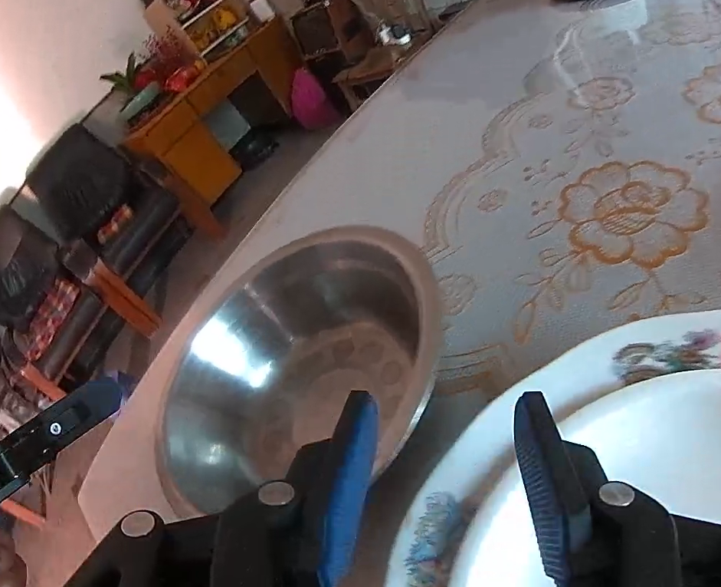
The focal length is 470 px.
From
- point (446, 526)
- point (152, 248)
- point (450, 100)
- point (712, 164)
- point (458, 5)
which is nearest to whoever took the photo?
point (446, 526)

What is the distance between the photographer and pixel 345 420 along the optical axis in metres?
0.106

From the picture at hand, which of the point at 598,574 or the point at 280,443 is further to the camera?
the point at 280,443

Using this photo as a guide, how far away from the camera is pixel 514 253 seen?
255mm

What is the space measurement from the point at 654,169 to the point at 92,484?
0.494 metres

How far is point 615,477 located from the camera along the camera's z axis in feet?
0.451

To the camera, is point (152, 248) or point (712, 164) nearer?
point (712, 164)

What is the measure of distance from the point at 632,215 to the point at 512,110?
0.171 m

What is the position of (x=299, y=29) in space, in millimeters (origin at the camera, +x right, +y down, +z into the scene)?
(-407, -1507, 2419)

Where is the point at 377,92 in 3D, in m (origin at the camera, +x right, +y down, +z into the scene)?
(0.014, -0.239, 0.528)

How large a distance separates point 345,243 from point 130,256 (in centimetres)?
242.5

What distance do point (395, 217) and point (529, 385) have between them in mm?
206

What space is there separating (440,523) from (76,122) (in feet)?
10.279

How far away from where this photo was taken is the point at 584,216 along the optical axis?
24.3 centimetres

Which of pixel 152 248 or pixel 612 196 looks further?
pixel 152 248

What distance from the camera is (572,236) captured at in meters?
0.239

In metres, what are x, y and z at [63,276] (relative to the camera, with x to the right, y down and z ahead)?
(-1.707, -0.077, 2.292)

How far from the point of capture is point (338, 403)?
0.255 metres

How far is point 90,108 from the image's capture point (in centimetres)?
245.7

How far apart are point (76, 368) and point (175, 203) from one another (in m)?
1.117

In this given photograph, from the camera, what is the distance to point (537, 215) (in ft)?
0.866

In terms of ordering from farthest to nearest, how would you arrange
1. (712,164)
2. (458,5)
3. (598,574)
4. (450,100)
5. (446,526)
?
(458,5), (450,100), (712,164), (446,526), (598,574)

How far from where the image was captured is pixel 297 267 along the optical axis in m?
0.274
